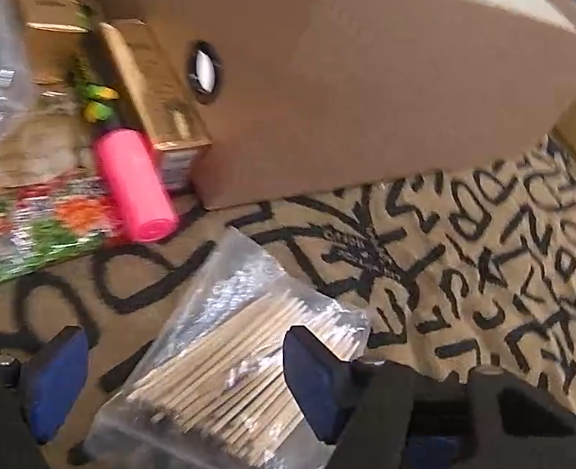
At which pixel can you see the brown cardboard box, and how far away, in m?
[340, 62], 0.181 m

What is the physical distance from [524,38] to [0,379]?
254 mm

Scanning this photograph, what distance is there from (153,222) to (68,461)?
86 millimetres

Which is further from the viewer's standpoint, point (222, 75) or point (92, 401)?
point (222, 75)

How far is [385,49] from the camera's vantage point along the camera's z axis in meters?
0.187

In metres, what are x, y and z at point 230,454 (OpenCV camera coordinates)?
(-0.016, 0.070, 0.162)

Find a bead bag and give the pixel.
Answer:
(19, 223)

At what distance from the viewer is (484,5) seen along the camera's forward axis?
0.192 metres

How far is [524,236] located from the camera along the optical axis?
33.2cm

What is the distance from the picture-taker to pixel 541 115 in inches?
13.51

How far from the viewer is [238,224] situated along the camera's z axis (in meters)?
0.232

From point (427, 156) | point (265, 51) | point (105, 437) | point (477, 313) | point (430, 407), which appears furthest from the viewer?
point (427, 156)

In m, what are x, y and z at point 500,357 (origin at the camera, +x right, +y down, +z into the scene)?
(0.110, 0.062, 0.256)

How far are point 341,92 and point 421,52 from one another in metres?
0.038

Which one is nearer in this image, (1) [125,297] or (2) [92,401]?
(2) [92,401]

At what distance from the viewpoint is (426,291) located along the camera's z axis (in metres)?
0.262

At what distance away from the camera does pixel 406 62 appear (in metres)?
0.201

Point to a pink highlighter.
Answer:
(135,186)

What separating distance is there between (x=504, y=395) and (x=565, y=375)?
0.209 meters

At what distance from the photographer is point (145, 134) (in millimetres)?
202
